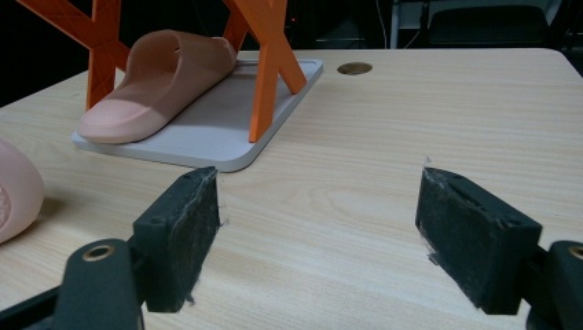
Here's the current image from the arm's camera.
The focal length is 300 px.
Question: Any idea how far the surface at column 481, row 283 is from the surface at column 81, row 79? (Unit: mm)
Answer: 701 mm

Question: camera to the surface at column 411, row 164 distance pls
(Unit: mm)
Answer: 243 mm

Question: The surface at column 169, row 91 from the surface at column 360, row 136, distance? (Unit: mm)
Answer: 221 mm

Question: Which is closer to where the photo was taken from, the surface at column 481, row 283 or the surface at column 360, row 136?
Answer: the surface at column 481, row 283

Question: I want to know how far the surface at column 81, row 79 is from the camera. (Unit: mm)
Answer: 572 mm

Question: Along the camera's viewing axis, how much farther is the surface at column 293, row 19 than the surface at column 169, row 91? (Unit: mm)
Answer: 1700 mm

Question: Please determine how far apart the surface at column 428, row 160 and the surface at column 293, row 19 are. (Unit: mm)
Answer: 2053 mm

